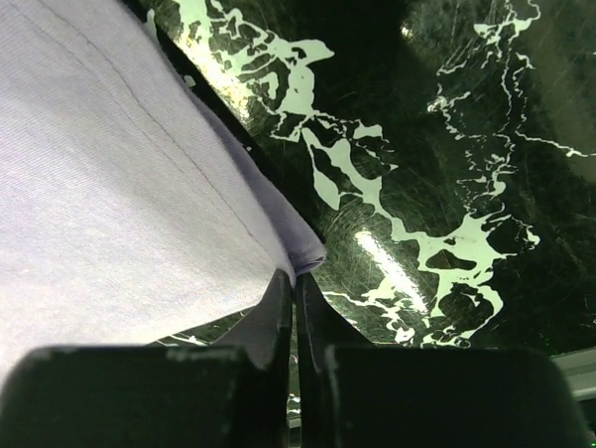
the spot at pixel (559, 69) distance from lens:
0.092 m
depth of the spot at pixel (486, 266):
0.141 m
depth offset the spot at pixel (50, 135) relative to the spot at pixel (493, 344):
-0.064 m
